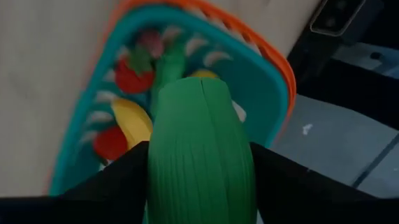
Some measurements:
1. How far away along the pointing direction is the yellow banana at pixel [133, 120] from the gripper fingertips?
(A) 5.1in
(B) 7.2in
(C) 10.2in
(A) 5.1in
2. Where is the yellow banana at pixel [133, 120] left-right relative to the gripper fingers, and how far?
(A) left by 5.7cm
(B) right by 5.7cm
(A) left by 5.7cm
